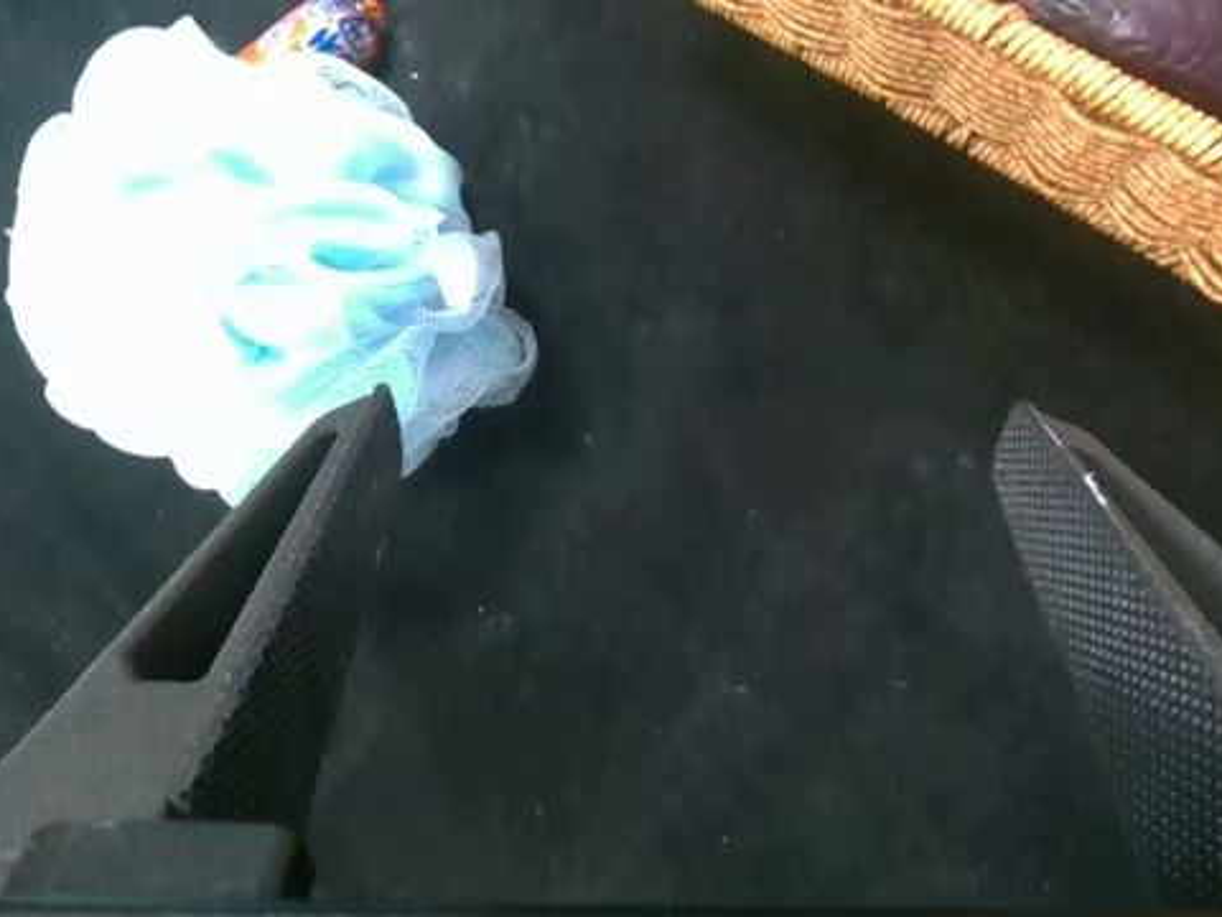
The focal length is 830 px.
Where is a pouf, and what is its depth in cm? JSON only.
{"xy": [250, 258], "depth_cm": 20.6}
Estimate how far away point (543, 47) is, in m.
0.30
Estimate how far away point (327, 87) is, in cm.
22.7
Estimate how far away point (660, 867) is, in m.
0.27
